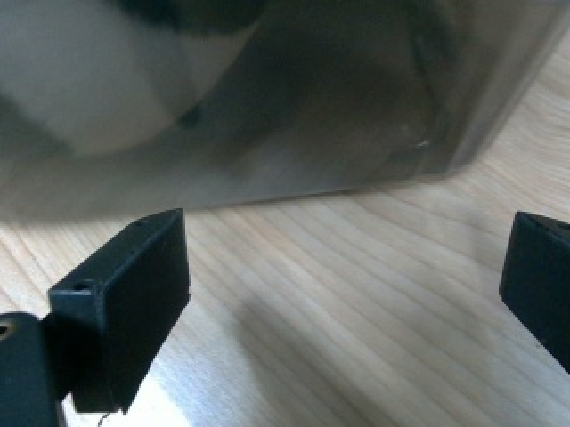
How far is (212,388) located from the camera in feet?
0.360

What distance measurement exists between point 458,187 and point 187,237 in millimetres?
94

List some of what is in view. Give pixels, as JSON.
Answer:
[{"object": "bin wall", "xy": [285, 114]}]

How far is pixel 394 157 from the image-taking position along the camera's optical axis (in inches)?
5.44

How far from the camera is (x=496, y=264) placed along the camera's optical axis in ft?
0.373

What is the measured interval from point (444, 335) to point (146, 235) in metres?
0.083

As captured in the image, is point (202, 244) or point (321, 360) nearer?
point (321, 360)

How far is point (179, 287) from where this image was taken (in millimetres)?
88

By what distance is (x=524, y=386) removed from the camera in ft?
0.318

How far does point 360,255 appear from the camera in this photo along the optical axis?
0.401ft

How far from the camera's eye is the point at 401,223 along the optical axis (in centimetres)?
12.5

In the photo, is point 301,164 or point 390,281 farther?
point 301,164

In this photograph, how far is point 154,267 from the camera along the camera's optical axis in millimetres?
77

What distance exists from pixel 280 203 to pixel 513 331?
8.1 cm

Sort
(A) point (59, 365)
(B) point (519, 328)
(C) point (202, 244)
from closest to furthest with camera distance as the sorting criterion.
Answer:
(A) point (59, 365) → (B) point (519, 328) → (C) point (202, 244)

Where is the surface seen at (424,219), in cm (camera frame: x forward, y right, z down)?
(12.5, 4.6, 0.2)

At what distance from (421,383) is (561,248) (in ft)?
0.172

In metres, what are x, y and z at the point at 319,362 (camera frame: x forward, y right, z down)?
(0.109, 0.010, 0.042)
